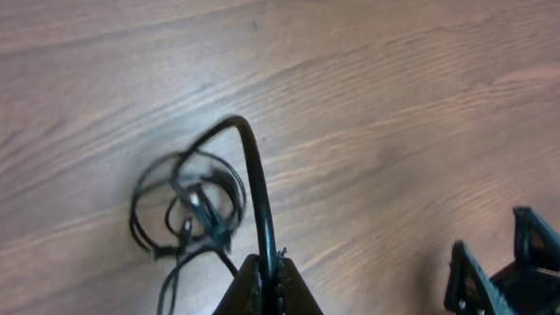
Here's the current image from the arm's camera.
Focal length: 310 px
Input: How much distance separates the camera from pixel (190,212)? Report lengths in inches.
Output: 16.2
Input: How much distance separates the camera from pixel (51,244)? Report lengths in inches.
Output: 14.1
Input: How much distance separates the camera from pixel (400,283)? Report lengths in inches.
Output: 20.1
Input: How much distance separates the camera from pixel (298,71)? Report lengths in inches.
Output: 18.4
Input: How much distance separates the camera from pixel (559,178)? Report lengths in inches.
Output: 25.2
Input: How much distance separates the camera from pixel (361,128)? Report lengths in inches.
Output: 19.6
